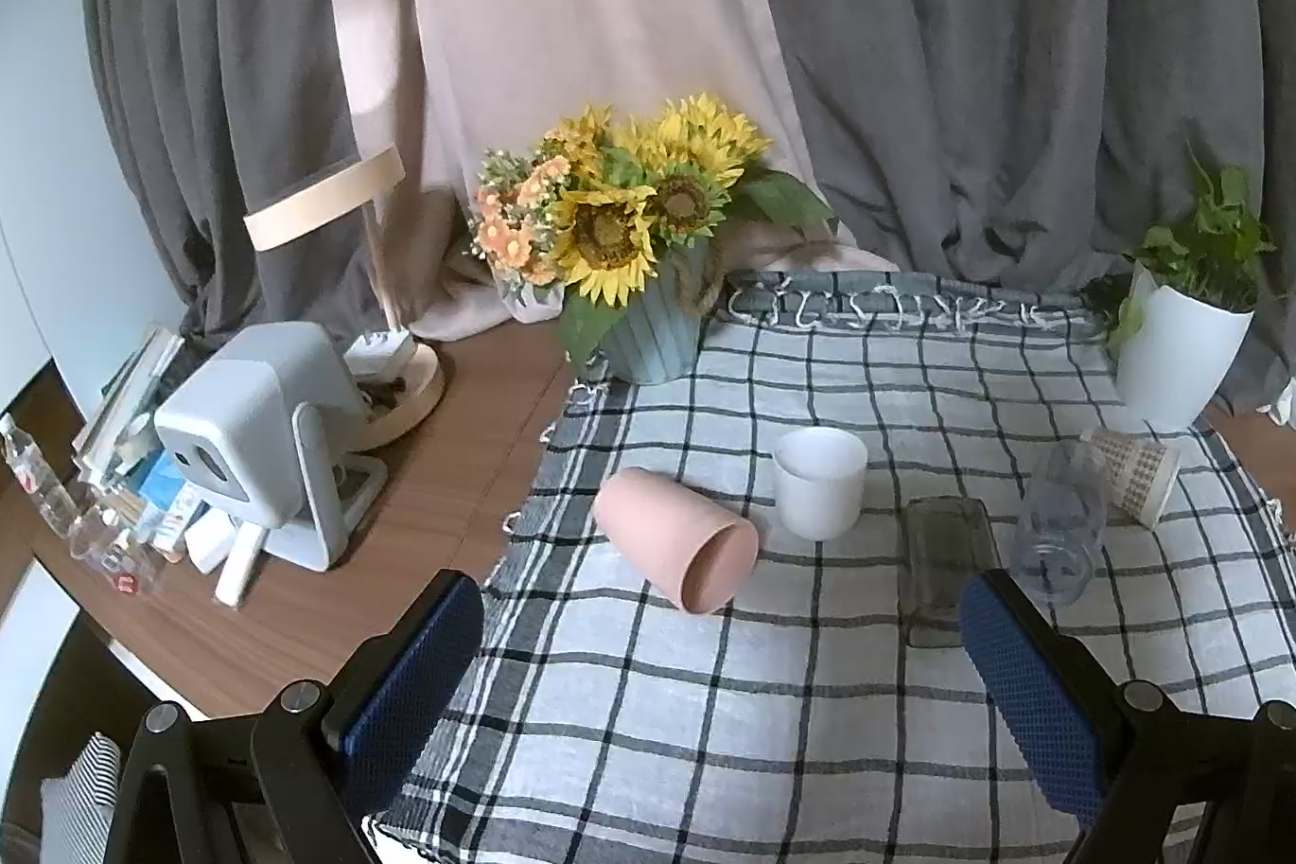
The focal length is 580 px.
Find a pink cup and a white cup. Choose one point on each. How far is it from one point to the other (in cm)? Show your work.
Pink cup: at (635, 507), depth: about 38.3 cm
White cup: at (819, 465), depth: about 41.5 cm
Difference across the image: about 13.1 cm
Depth difference = 41.5 - 38.3 = 3.2 cm
Straight-line distance = sqrt(difference across the image^2 + depth difference^2) = sqrt(13.1^2 + 3.2^2) = 13.5 cm
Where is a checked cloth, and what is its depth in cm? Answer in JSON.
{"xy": [766, 767], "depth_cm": 29.1}
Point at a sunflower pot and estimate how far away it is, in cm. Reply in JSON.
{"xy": [656, 341], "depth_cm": 55.4}
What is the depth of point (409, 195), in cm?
63.3
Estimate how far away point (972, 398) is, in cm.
53.4
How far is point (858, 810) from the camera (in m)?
0.263
